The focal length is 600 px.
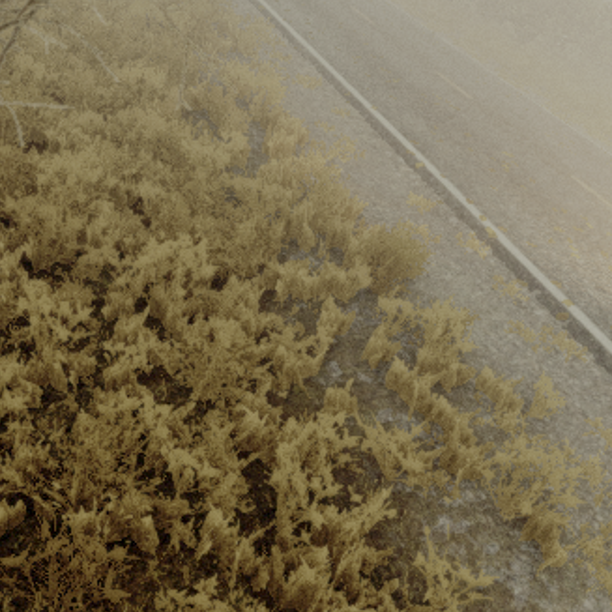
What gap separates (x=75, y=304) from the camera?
15.1ft

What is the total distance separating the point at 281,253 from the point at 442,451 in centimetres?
282

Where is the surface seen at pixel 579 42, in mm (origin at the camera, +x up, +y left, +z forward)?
(10484, -10824, 23703)

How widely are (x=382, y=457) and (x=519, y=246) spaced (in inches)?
193

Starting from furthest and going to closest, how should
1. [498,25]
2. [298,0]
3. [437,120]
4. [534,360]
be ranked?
[498,25], [298,0], [437,120], [534,360]

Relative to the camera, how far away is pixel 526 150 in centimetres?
1191

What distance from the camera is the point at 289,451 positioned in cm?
414

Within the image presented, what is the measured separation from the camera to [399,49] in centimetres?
1545

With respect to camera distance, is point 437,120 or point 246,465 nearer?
point 246,465

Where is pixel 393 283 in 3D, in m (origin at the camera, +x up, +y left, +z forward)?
(0.24, -0.92, 6.28)

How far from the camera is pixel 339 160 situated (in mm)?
9047

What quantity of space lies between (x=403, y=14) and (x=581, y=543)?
20377 mm

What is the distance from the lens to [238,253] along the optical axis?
588 cm

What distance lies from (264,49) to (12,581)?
11.5 metres

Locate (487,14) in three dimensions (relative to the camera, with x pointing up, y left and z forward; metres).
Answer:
(12.78, -7.92, 26.04)

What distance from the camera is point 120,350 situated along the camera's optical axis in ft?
15.5

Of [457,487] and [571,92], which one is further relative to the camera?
[571,92]

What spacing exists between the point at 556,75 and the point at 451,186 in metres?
13.3

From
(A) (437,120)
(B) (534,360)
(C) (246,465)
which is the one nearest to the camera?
(C) (246,465)

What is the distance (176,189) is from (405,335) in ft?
10.4

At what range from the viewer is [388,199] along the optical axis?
851 cm

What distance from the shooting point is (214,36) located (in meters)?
10.9
